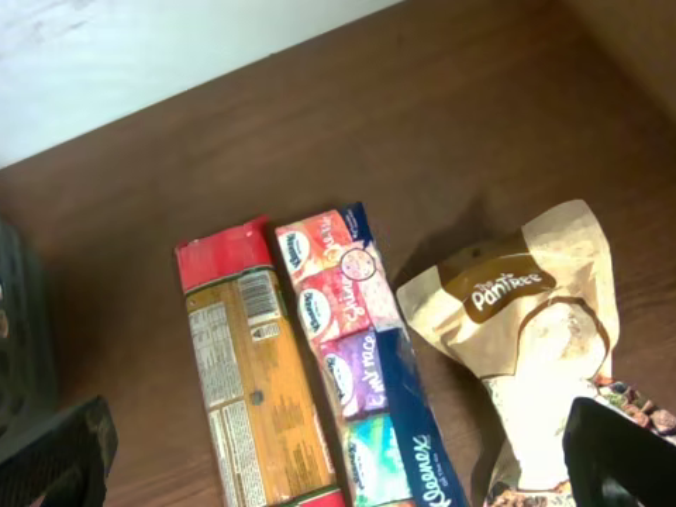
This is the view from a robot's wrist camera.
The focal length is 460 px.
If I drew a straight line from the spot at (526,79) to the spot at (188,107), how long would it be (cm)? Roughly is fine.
I'd say 37 centimeters.
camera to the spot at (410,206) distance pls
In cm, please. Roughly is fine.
Its depth is about 42 centimeters.
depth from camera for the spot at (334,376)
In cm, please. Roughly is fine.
Somewhere near 31 centimeters.
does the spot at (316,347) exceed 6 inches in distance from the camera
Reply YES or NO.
YES
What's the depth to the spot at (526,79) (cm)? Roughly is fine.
46 centimeters, roughly.
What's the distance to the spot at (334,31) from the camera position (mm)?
536 millimeters or so.
